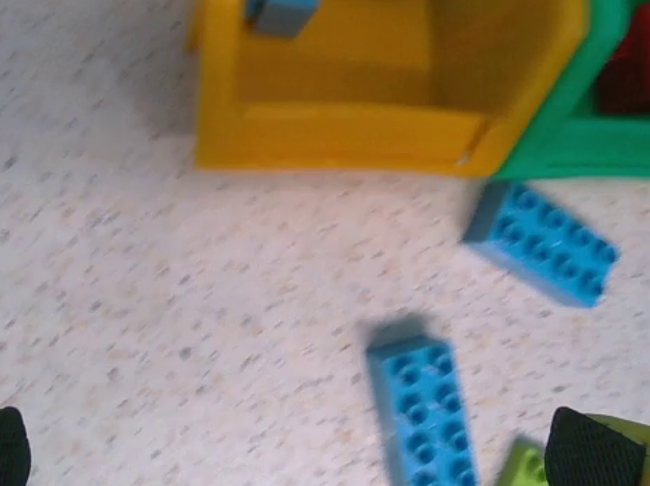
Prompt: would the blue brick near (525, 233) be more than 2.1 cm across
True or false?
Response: True

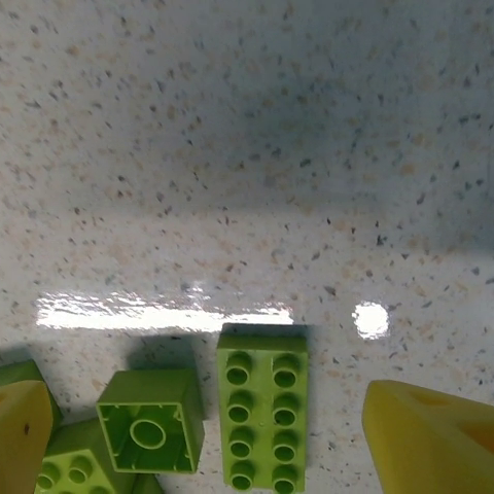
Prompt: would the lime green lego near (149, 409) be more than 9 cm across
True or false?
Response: False

